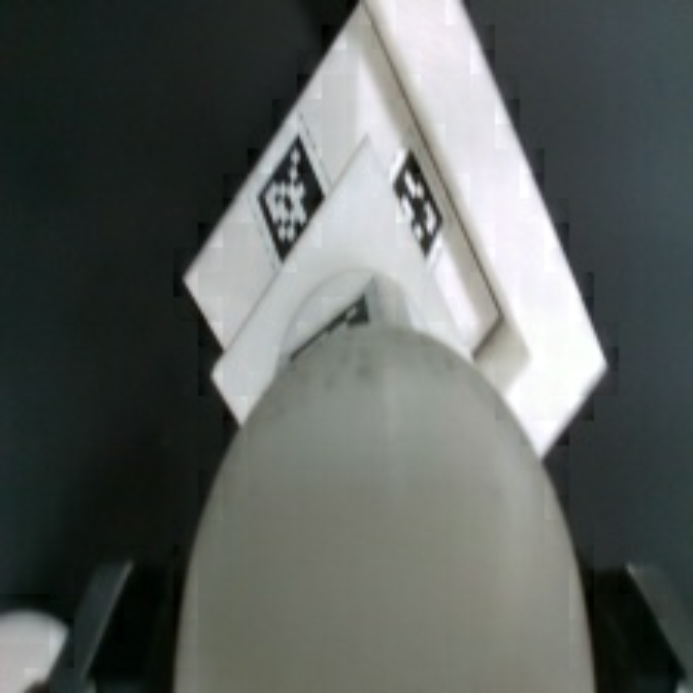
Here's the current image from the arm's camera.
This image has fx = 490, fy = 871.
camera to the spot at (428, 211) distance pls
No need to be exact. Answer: 18 centimeters.
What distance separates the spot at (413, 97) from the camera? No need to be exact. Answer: 16 centimeters.
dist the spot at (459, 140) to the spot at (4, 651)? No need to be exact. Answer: 22 centimeters.
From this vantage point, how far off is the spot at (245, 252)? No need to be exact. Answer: 18 centimeters.
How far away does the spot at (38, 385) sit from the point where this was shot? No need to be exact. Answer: 20 centimeters.
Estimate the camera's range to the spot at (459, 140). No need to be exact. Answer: 16 centimeters.
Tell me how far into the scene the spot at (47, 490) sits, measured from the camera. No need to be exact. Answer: 20 centimeters.
